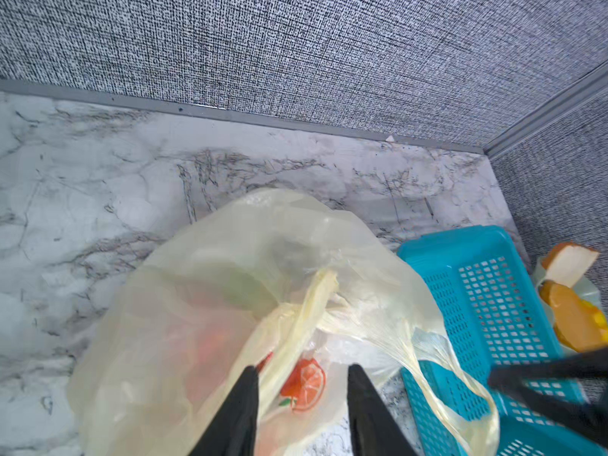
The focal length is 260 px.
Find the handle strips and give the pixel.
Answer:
(320, 292)

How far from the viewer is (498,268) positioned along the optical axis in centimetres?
44.7

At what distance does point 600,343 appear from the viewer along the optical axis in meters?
0.51

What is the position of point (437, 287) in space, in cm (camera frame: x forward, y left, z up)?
(47.5, -24.7, -10.3)

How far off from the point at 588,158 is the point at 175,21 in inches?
32.98

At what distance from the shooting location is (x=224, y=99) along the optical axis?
426 mm

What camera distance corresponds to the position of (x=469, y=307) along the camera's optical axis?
484 millimetres

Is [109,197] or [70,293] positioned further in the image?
[109,197]

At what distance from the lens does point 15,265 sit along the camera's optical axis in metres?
0.26

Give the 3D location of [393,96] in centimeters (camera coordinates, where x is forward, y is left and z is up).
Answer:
(51.3, -17.7, 24.3)

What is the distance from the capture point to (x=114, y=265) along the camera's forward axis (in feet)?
0.95

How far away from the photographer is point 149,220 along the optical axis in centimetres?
32.0

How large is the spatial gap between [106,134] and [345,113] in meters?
0.40

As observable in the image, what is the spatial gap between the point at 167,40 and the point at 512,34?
55.0 centimetres

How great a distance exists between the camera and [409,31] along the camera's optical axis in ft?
1.32

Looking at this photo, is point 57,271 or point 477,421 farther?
point 57,271

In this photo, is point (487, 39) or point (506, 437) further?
point (487, 39)

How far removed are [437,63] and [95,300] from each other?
2.020 ft
